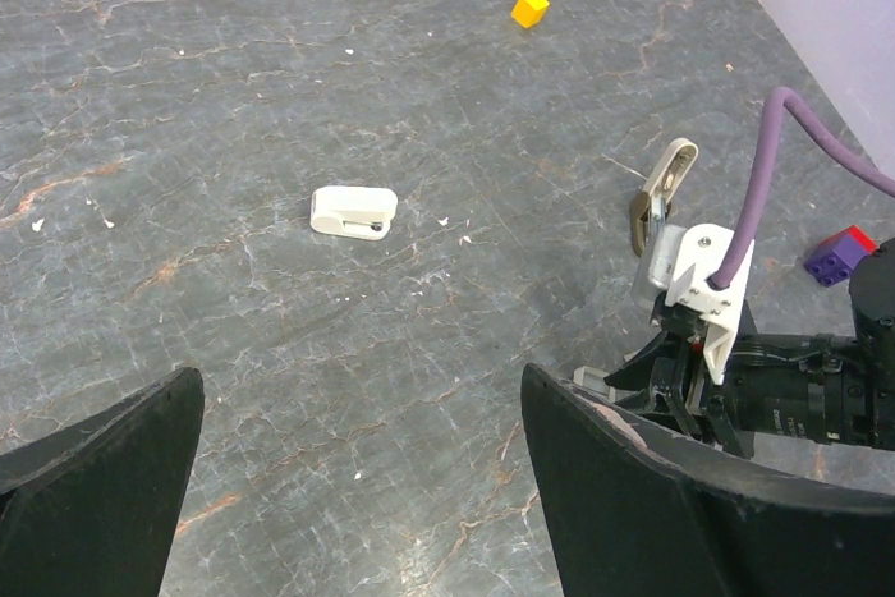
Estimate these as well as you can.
Prompt: What depth would a depth sensor at the camera report for the white stapler seen at (x=352, y=211)?
Response: About 427 mm

Prompt: How far must the arm move sideways so the gripper is aligned with the white stapler seen at (x=352, y=211)?
Response: Left: 8 mm

